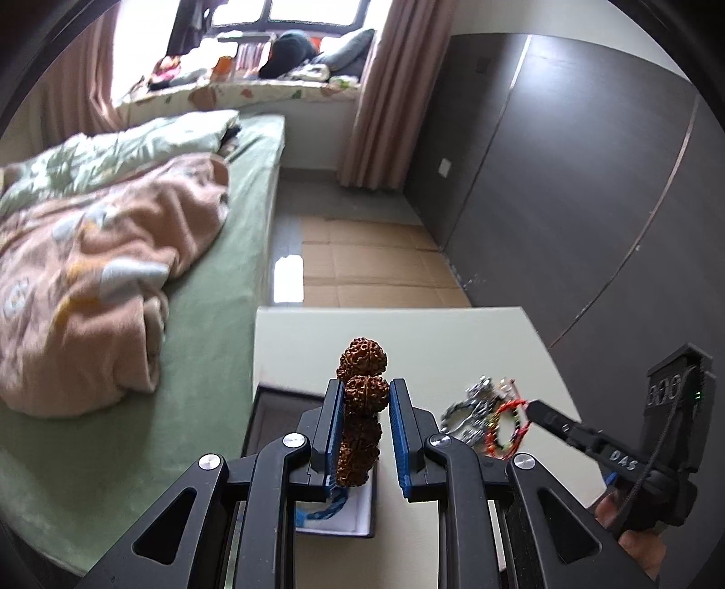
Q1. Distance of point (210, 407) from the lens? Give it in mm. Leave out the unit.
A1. 241

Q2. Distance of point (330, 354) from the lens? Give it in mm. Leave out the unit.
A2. 316

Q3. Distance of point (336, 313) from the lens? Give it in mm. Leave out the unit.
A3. 359

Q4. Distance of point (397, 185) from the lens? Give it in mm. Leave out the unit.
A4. 1641

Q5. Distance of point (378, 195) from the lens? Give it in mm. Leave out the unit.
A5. 1649

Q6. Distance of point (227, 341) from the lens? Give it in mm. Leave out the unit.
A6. 296

